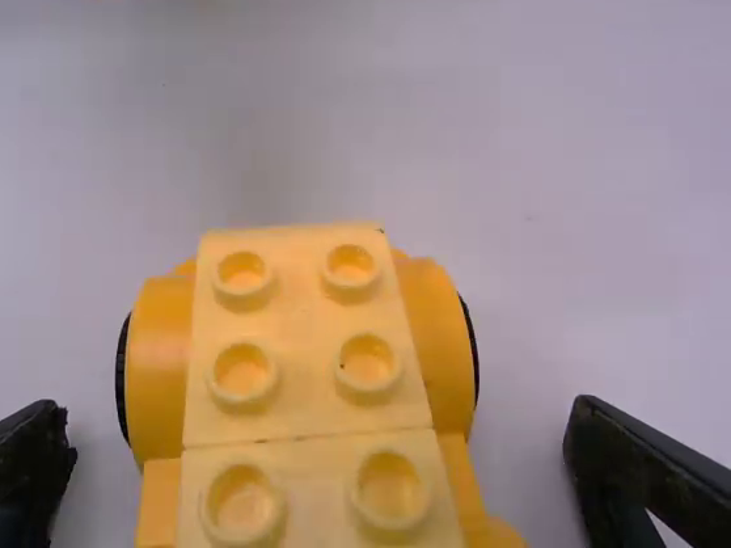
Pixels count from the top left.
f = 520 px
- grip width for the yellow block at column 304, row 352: 3.1 centimeters.
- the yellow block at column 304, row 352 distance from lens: 7.1 centimeters.
